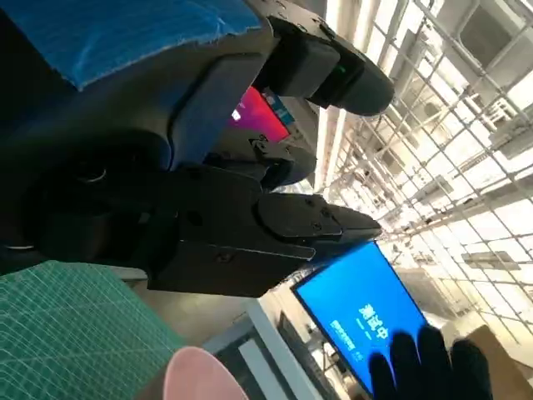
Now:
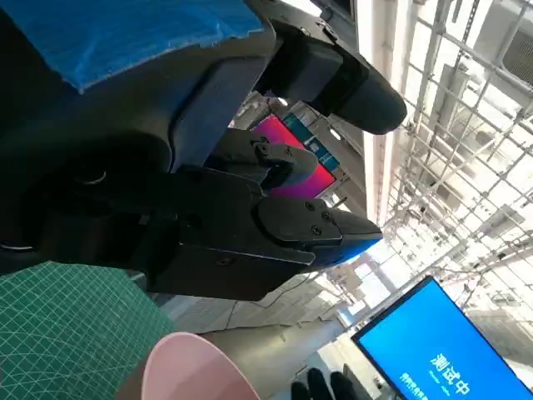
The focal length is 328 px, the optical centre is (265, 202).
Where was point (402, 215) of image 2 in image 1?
[348, 177]
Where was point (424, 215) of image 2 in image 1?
[367, 179]
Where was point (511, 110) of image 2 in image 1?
[459, 86]
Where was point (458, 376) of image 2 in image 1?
[380, 323]
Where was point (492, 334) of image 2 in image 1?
[411, 288]
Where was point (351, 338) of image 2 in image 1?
[290, 289]
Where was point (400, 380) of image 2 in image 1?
[330, 326]
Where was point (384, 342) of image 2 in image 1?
[319, 293]
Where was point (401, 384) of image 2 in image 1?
[331, 330]
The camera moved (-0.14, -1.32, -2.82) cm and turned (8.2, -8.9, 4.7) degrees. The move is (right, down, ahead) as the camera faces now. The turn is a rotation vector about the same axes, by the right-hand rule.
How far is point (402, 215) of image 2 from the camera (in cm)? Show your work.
Match in image 1: (348, 177)
Lens distortion: small
With the camera's turn undone = (348, 177) rotated by (-8.2, 8.9, -4.7) degrees = (404, 215)
Parallax in x = 404 - 402 = 2 px, too small to triangulate
Depth by eye ≈ 448.2 cm
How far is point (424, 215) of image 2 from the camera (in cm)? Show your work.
Match in image 1: (367, 179)
Lens distortion: small
With the camera's turn undone = (367, 179) rotated by (-8.2, 8.9, -4.7) degrees = (426, 215)
Parallax in x = 426 - 424 = 2 px, too small to triangulate
Depth by eye ≈ 439.9 cm
